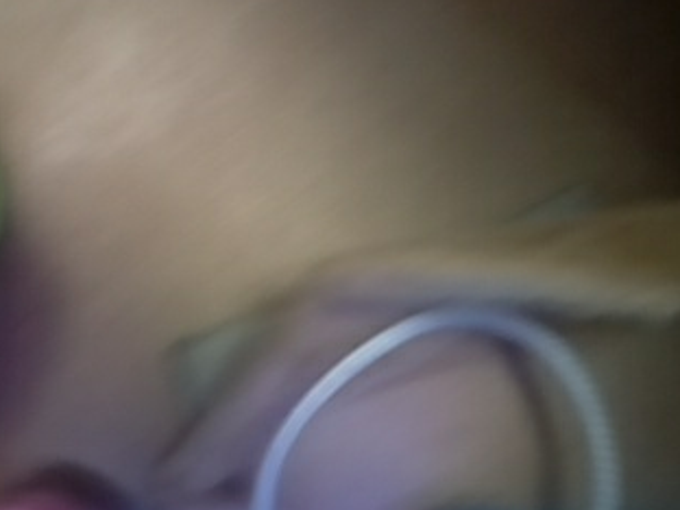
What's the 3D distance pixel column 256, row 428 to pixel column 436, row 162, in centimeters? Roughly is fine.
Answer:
Straight line: 3 centimeters.
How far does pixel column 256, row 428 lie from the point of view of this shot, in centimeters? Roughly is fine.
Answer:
About 7 centimeters from the camera.
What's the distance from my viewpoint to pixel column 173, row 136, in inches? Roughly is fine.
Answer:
Pixel column 173, row 136 sits about 3 inches away.
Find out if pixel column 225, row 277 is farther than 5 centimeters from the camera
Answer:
Yes.
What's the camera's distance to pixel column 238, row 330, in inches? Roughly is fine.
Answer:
Looks like 3 inches.
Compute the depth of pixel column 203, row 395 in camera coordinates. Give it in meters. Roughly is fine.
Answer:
Somewhere near 0.07 meters.
